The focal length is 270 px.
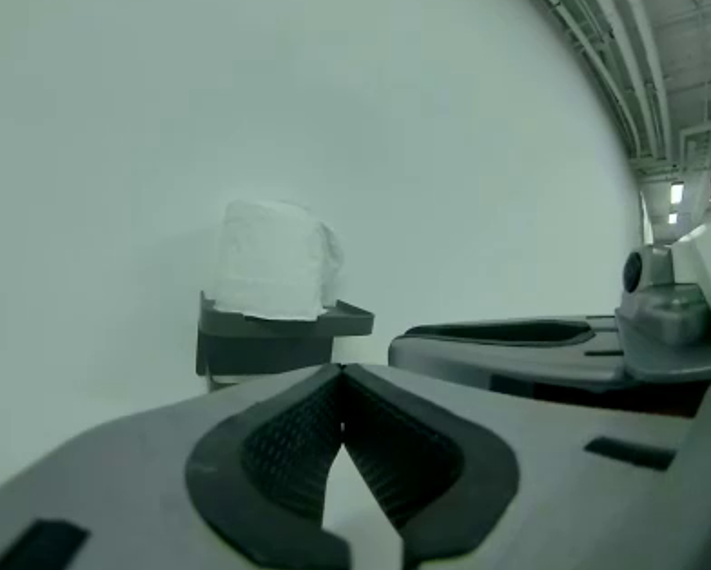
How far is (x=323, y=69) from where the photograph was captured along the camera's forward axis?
30.8 centimetres

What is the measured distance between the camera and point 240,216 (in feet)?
0.709

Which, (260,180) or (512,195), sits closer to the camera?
(260,180)

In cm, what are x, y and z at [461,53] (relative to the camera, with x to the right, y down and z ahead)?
(25.2, -50.5, 46.1)

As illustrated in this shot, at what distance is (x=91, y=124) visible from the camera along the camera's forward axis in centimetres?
17.9

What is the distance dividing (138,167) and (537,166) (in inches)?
34.73

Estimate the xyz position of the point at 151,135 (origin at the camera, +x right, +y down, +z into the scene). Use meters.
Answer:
(-0.218, -0.152, 0.217)

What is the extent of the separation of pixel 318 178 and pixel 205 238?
0.157 meters

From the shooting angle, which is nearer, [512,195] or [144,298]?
[144,298]

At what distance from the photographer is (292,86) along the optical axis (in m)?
0.289

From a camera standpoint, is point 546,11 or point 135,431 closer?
point 135,431

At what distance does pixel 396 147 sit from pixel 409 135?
4.0 cm

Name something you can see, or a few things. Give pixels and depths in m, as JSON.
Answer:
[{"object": "roll", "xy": [272, 260], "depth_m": 0.213}]

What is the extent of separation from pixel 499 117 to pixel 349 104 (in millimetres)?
434

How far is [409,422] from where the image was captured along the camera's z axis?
79 mm

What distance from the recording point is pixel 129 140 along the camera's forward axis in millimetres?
206

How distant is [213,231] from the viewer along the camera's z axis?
27.1cm

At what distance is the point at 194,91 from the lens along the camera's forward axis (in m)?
0.230
